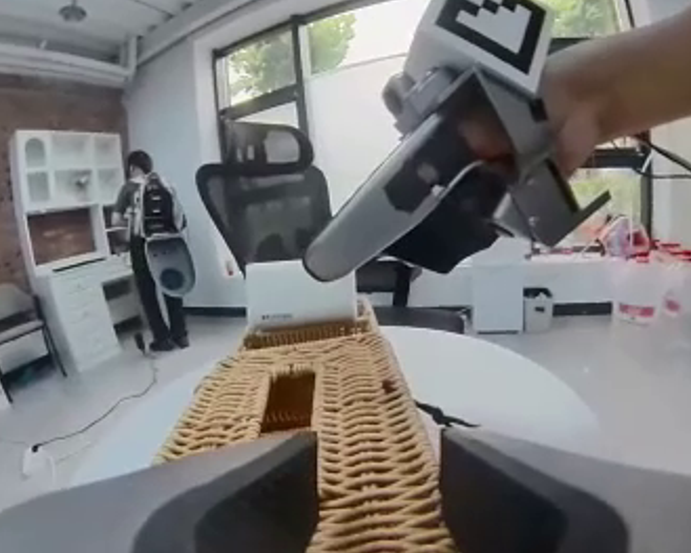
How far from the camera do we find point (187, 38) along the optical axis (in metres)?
2.420

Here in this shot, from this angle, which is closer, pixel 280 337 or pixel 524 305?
pixel 280 337

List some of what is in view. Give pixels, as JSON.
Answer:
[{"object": "box", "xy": [330, 385]}]

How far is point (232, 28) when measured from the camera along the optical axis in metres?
2.321

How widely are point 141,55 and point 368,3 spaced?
224.1 centimetres

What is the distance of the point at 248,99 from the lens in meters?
2.708

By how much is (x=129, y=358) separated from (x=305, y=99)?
252.0 centimetres

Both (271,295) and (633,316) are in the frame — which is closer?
(271,295)

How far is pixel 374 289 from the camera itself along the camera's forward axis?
65.87 inches

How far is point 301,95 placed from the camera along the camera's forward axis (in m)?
2.493

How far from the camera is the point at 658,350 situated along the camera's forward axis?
123.6cm

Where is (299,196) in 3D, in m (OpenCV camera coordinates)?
(-0.163, -0.279, 1.095)

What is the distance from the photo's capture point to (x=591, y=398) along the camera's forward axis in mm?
1086

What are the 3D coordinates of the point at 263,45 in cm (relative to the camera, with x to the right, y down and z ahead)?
(-78.7, -211.7, 253.4)

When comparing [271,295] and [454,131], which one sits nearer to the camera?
[454,131]

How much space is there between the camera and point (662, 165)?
4.617ft

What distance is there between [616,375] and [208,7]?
12.561ft

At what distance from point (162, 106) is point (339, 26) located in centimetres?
182.8
